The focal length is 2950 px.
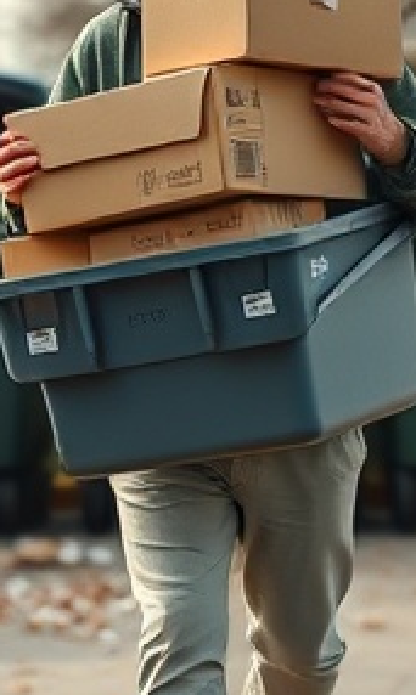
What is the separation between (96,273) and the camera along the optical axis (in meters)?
4.71

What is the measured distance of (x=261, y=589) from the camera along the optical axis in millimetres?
4942

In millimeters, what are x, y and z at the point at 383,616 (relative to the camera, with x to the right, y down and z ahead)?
(574, 881, 9692)

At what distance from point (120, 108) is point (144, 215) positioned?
20cm

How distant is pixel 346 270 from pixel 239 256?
11.4 inches

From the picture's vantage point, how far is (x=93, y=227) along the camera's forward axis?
479 centimetres

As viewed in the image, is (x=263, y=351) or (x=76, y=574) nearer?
(x=263, y=351)

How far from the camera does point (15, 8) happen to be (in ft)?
165

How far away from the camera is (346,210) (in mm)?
4885

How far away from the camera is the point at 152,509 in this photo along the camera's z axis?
4810mm

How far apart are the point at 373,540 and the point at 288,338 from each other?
7.51m

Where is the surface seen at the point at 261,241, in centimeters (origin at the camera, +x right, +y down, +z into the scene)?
(8, -16, 459)

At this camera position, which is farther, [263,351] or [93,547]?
[93,547]

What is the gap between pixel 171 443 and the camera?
4698 mm

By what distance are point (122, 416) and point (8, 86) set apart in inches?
288

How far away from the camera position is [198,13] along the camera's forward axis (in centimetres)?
462

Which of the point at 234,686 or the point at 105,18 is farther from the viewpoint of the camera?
the point at 234,686

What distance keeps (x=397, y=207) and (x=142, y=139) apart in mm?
554

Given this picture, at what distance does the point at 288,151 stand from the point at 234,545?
68 centimetres

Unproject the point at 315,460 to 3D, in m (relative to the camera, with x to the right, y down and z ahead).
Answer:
(0.18, 0.18, 4.83)

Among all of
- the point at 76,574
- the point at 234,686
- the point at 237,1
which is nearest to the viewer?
the point at 237,1

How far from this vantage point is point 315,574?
4.89m

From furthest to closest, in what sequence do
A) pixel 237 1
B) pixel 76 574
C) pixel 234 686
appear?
pixel 76 574 → pixel 234 686 → pixel 237 1
